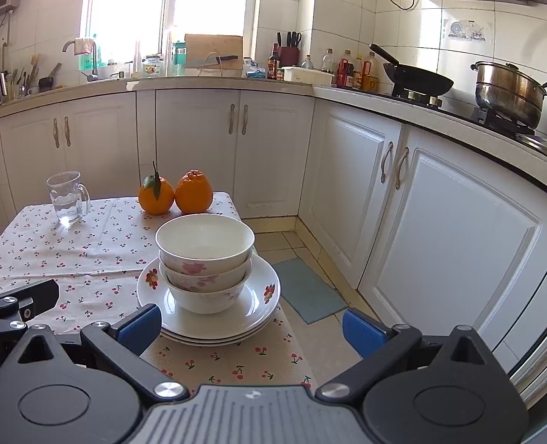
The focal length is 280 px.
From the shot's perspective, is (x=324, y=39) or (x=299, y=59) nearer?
(x=324, y=39)

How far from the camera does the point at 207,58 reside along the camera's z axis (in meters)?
1.38

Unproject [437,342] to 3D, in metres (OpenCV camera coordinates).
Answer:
(0.056, 0.039, 0.077)

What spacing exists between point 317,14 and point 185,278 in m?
1.66

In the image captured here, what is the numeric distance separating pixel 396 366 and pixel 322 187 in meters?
1.29

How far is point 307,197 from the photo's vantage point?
1.48 m

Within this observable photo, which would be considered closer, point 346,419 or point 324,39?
point 346,419

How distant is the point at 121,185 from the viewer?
1195 mm

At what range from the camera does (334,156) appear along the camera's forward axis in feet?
3.91

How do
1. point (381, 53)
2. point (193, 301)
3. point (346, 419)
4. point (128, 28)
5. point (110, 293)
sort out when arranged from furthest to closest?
point (128, 28), point (381, 53), point (110, 293), point (193, 301), point (346, 419)

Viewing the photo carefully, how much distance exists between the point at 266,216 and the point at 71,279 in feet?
4.05

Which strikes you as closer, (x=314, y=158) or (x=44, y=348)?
(x=44, y=348)

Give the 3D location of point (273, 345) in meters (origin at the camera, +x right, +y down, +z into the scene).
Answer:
(0.001, 0.148, 0.315)

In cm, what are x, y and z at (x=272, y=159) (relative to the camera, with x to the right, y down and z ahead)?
(-0.3, -31.4, 138.8)

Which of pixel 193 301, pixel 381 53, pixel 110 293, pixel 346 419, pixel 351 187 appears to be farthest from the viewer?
pixel 351 187

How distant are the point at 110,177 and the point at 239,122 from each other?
0.66 meters

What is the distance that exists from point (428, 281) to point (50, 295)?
868mm

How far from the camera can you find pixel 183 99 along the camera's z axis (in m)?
1.11

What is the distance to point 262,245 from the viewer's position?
1473mm

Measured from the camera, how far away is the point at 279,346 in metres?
0.32

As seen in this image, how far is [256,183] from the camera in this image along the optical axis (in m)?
1.43

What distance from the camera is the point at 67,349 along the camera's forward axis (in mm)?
63

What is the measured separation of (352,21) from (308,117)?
30.50 inches
